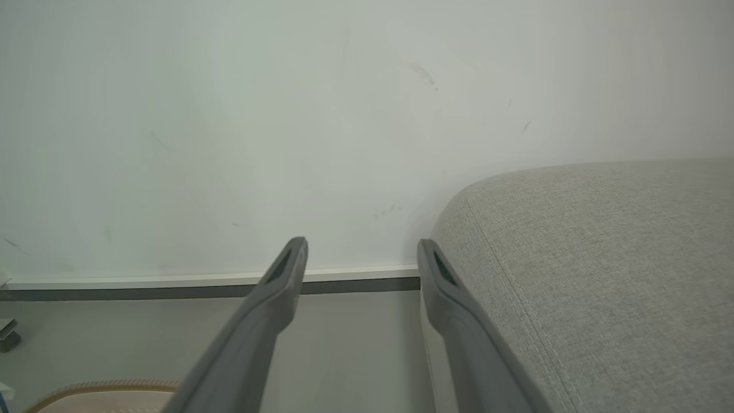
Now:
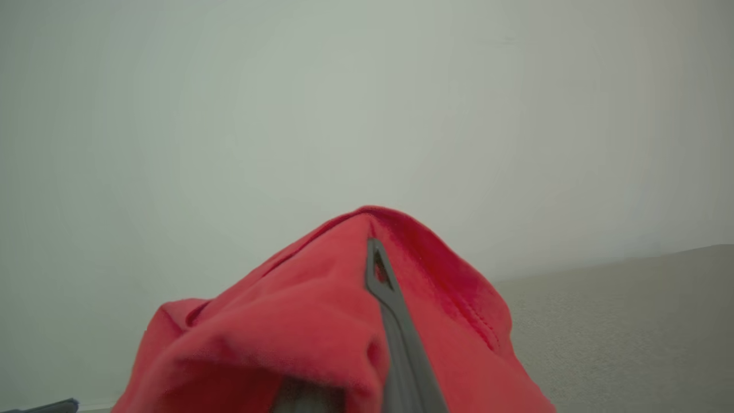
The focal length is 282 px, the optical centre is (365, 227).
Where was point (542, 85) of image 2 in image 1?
out of view
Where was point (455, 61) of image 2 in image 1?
out of view
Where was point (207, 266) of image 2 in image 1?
[231, 98]
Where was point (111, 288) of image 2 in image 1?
[110, 129]
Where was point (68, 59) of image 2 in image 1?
out of view
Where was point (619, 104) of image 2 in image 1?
out of view
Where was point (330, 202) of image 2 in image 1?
out of view
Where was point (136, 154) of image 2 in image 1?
out of view
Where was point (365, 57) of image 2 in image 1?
out of view
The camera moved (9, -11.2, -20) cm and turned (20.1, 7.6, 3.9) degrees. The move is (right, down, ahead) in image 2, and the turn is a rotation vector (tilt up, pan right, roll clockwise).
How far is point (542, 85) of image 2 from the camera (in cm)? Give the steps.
In image 1: out of view, so can't triangulate
Estimated depth ≈ 60.3 cm
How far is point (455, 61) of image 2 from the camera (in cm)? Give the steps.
In image 1: out of view, so can't triangulate
Estimated depth ≈ 57.0 cm
